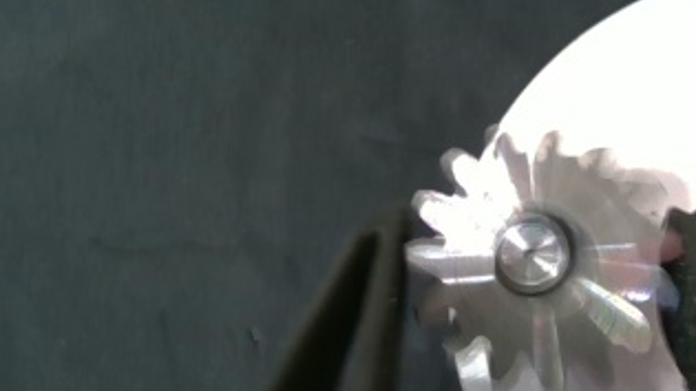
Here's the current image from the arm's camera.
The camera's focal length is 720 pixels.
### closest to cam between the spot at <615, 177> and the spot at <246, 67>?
spot at <615, 177>

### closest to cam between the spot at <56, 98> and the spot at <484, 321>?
spot at <484, 321>

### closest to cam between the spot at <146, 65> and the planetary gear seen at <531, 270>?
planetary gear seen at <531, 270>

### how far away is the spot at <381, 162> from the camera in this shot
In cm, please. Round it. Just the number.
16

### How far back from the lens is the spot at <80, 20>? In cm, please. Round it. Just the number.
18

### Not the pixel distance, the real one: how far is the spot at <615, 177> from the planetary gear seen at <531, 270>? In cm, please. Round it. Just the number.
2

